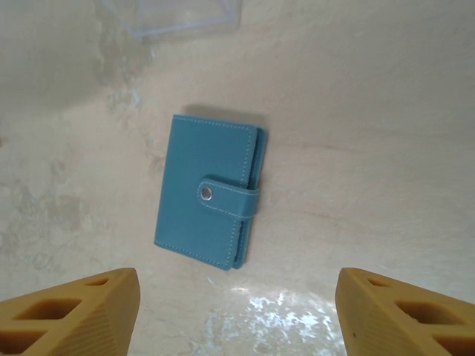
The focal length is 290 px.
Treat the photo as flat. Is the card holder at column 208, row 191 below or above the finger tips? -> Above.
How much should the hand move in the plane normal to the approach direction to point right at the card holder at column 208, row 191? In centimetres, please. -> 2.1 centimetres left and 3.0 centimetres down.
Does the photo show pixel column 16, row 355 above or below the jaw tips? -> Below.
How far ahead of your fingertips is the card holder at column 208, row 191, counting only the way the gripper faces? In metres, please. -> ~0.111 metres.
